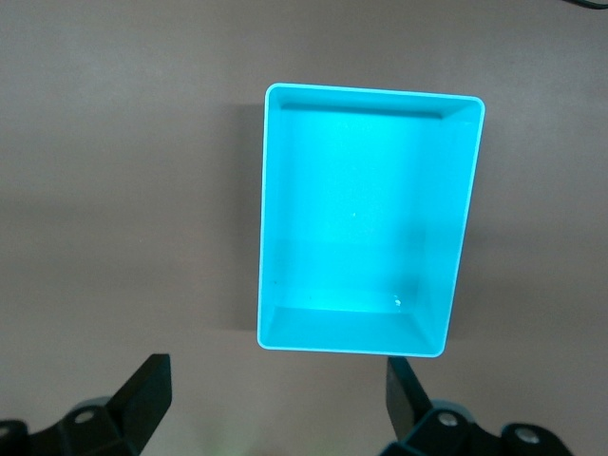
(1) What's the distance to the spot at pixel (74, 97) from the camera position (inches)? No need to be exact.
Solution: 19 inches
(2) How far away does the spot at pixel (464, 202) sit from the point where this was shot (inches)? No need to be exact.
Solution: 16 inches
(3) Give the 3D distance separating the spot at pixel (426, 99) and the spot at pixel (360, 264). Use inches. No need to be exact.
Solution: 10 inches
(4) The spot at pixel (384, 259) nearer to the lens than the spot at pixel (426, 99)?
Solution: no
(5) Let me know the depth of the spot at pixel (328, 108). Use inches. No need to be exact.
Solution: 19 inches
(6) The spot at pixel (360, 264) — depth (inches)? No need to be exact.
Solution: 21 inches
